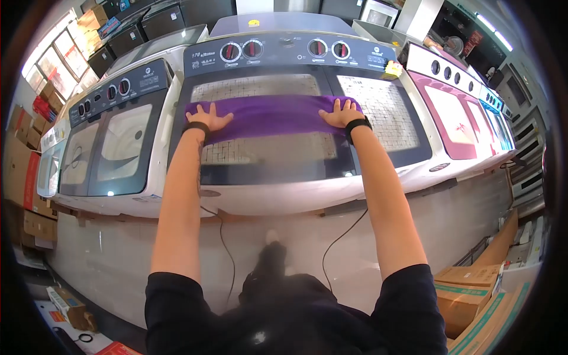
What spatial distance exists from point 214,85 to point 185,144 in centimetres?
33.5

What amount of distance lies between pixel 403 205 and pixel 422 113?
571 millimetres

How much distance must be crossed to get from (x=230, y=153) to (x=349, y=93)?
42.5cm

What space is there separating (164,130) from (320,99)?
1.756 ft

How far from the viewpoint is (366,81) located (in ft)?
1.822

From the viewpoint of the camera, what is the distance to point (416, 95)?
0.540 metres

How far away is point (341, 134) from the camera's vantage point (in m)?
0.482

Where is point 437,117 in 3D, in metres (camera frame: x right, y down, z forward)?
(0.624, -0.221, 0.480)

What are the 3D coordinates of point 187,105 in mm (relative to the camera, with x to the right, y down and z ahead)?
(-284, -212, 485)

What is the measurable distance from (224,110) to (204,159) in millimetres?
154

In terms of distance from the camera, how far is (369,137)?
305 mm

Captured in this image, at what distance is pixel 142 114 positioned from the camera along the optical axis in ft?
1.756

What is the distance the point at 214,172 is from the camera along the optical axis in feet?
1.702

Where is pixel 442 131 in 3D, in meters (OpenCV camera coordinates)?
(0.622, -0.160, 0.462)

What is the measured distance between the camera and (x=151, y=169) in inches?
18.35

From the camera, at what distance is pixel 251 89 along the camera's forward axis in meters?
0.521

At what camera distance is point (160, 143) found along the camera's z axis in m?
0.514
